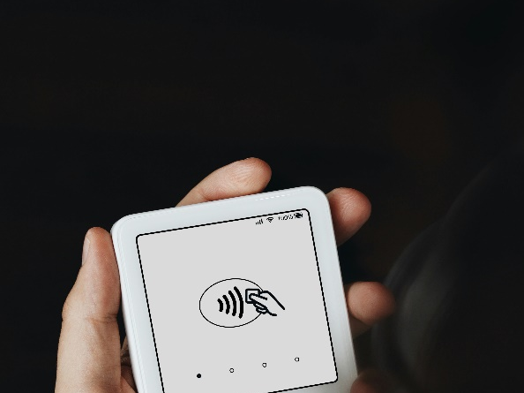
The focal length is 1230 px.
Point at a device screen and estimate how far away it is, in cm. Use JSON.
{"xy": [235, 308], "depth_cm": 46.8}
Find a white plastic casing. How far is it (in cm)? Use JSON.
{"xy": [145, 308], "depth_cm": 46.4}
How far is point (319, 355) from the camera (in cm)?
47.5
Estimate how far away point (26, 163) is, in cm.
57.5
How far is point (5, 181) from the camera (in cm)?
57.4
